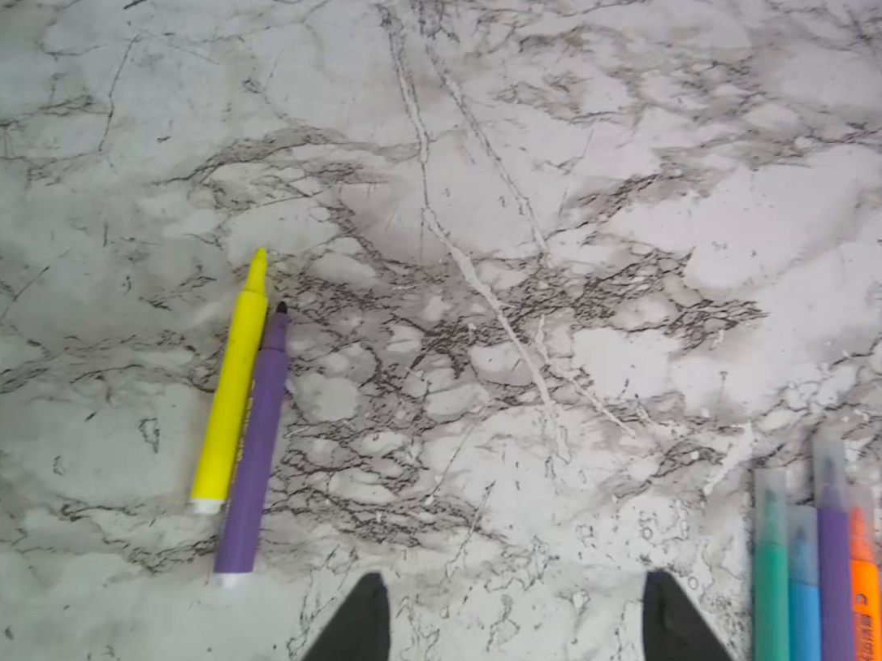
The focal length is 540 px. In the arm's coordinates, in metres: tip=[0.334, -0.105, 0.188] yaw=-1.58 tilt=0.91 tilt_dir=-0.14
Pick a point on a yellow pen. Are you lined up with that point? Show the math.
Yellow pen: pixel (233, 391)
Where the gripper would land, going straight down: (449, 570)
Offset right in the picture ≈ -0.106 m
Offset up in the picture ≈ 0.071 m
Picture right, in the arm's axes = (cos(yaw), sin(yaw)) = (cos(-1.58), sin(-1.58)) = (-0.009, -1.000)
Picture up, in the arm's axes = (-sin(yaw), cos(yaw)) = (1.000, -0.009)
Move = offset right * picture right + offset up * picture up = -0.106 * (-0.009, -1.000) + 0.071 * (1.000, -0.009) = (0.072, 0.105) m
Goal = tip + move = (0.334, -0.105) + (0.072, 0.105) = (0.406, 0.000) m
Length of the move = sqrt(0.072^2 + 0.105^2) = 0.127 m
Lined up (within 0.02 m)? 0.127 >= 0.02, so no
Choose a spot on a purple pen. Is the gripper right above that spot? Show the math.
Purple pen: pixel (257, 450)
Where the gripper would land, going straight down: (449, 570)
Offset right in the picture ≈ -0.090 m
Offset up in the picture ≈ 0.046 m
Picture right, in the arm's axes = (cos(yaw), sin(yaw)) = (cos(-1.58), sin(-1.58)) = (-0.009, -1.000)
Picture up, in the arm's axes = (-sin(yaw), cos(yaw)) = (1.000, -0.009)
Move = offset right * picture right + offset up * picture up = -0.090 * (-0.009, -1.000) + 0.046 * (1.000, -0.009) = (0.047, 0.090) m
Goal = tip + move = (0.334, -0.105) + (0.047, 0.090) = (0.381, -0.015) m
Length of the move = sqrt(0.047^2 + 0.090^2) = 0.102 m
Lined up (within 0.02 m)? 0.102 >= 0.02, so no
